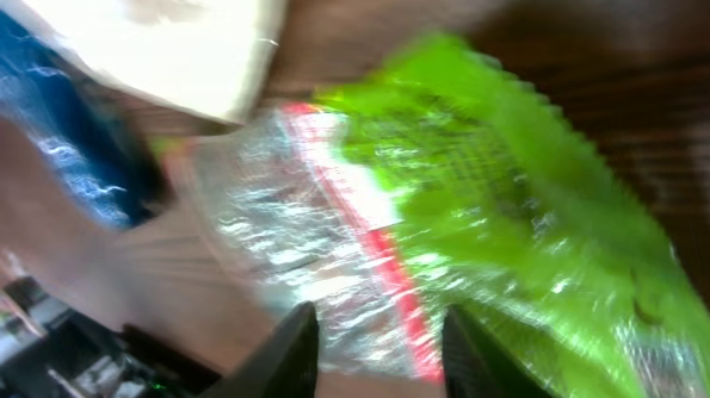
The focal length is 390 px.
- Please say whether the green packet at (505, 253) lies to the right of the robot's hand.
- yep
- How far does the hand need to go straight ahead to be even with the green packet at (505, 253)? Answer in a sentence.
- Moving straight along its axis, the tool tip reaches the level of the green packet at (505, 253) after 0.013 meters.
